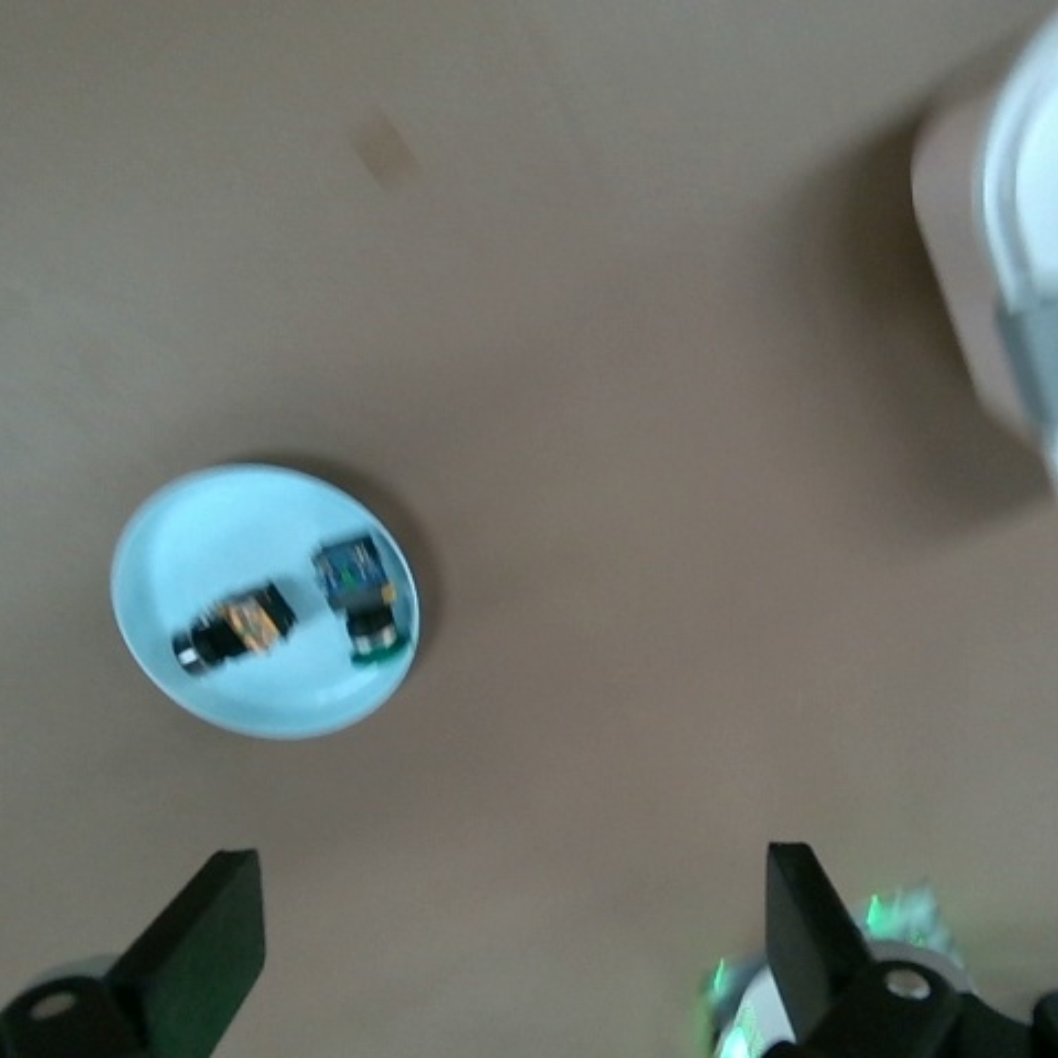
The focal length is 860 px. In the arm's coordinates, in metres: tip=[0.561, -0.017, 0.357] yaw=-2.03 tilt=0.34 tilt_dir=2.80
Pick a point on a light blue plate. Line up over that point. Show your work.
Light blue plate: at (225, 530)
Spot straight below the gripper: (527, 387)
Error right in the picture ≈ -0.187 m
Error up in the picture ≈ -0.081 m
Picture right, in the arm's axes = (cos(yaw), sin(yaw)) = (cos(-2.03), sin(-2.03)) = (-0.443, -0.896)
Picture up, in the arm's axes = (-sin(yaw), cos(yaw)) = (0.896, -0.443)
Move = error right * picture right + error up * picture up = -0.187 * (-0.443, -0.896) + (-0.081) * (0.896, -0.443) = (0.010, 0.203) m
Target = tip + move = (0.561, -0.017) + (0.010, 0.203) = (0.571, 0.186) m
Length of the move = sqrt(0.010^2 + 0.203^2) = 0.203 m
Lined up to begin with (within 0.02 m)? 0.203 >= 0.02, so no
